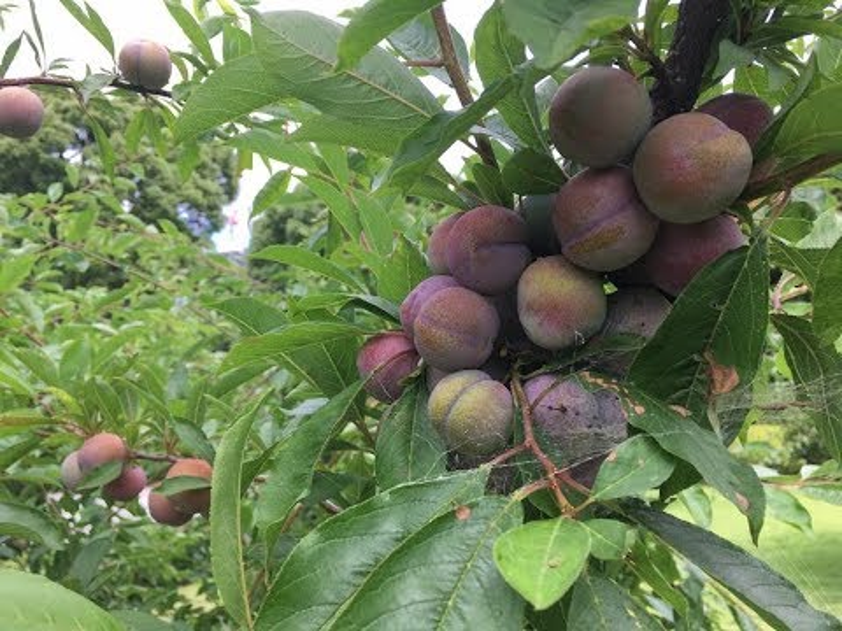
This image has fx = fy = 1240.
Operator: Width of the green leaf located at column 709, row 333 please. (in centimetres) Just the number.
Robot: 3.8
Operator: Could you tell me how long the cluster of plums located at column 569, row 267 is in the real world? (in centimetres) Just the number.
Robot: 16.8
Operator: Width of the green unripe plum located at column 692, row 167 please. (in centimetres) Just the number.
Robot: 4.3
Operator: What distance separates the cluster of plums located at column 569, row 267 from the camera? (in centimetres) Just the number.
Robot: 48.1
